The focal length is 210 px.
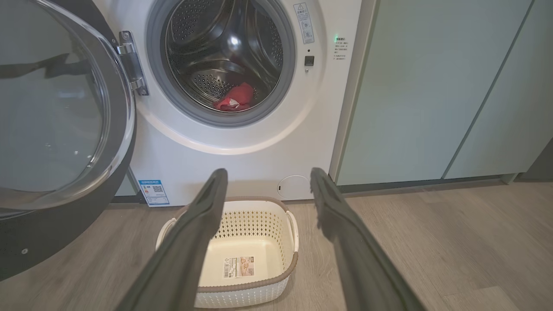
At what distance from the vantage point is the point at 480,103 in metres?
0.61

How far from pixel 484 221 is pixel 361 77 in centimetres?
70.5

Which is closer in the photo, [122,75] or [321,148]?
[122,75]

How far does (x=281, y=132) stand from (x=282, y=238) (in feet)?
0.96

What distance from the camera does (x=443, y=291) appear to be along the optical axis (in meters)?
0.52

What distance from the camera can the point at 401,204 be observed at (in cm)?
78.6

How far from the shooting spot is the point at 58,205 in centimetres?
26.4

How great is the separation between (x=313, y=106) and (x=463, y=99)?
1.489 feet

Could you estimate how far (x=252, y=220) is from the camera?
2.032 feet

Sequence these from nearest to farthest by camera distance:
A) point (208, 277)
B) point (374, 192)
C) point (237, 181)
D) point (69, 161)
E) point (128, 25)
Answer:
point (69, 161), point (128, 25), point (208, 277), point (237, 181), point (374, 192)

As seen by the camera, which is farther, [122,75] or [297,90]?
[297,90]

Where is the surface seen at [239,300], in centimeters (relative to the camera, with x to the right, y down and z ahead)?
(-7.5, 31.5, 43.3)

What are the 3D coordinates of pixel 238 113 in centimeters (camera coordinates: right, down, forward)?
(-10.3, -9.8, 59.0)

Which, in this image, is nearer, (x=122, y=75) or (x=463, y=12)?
(x=122, y=75)

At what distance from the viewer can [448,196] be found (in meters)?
0.82

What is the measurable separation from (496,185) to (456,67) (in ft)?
2.26

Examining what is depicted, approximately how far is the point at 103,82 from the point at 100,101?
0.04 meters

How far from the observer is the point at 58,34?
28.4 centimetres

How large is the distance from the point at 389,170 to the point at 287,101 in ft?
1.44

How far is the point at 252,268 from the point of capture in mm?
566

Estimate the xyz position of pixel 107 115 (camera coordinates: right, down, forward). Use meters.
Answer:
(-0.313, -0.063, 0.389)

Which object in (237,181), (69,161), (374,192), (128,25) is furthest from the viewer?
(374,192)

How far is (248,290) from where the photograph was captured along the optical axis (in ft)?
1.32
